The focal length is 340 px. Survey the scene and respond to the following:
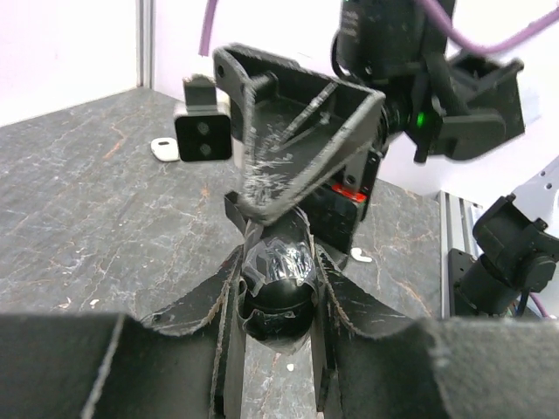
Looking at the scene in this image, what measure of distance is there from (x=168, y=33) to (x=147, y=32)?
0.156 feet

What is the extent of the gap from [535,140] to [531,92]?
457mm

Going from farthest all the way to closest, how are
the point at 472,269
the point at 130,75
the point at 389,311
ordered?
the point at 130,75 → the point at 472,269 → the point at 389,311

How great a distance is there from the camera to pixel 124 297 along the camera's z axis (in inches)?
13.70

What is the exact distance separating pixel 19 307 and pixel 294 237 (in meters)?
0.326

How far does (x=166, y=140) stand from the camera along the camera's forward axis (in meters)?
0.570

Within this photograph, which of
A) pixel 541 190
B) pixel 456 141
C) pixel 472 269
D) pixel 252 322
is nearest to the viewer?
pixel 252 322

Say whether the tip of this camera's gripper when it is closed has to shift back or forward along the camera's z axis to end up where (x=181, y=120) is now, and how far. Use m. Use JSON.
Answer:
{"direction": "forward", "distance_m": 0.093}

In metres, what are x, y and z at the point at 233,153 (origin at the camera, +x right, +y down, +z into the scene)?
(-0.039, -0.044, 0.262)

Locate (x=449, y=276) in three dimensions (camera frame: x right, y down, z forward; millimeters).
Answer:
(237, 94, 490)

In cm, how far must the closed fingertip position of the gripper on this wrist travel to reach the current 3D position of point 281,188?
3.8

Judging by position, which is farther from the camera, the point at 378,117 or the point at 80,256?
the point at 80,256

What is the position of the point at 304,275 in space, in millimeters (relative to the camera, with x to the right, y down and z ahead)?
(6, 20, 107)

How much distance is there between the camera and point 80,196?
1.469ft

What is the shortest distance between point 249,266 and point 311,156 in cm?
5.4

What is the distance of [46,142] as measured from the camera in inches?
20.71

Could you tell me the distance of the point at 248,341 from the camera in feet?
1.119

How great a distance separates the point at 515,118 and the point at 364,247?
0.942 ft

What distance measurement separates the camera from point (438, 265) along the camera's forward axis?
1.686ft

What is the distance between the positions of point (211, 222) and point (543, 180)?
0.394m

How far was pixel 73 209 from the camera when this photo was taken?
0.426 metres

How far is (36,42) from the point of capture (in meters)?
0.563

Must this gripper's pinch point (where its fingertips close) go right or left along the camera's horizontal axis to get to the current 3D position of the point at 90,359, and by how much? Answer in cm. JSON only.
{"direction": "left", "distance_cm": 1.7}

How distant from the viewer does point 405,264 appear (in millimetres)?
497

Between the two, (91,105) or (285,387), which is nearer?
(285,387)

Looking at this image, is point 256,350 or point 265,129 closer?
point 265,129

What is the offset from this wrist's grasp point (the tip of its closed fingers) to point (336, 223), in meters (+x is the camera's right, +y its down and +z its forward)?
(0.033, -0.011, 0.059)
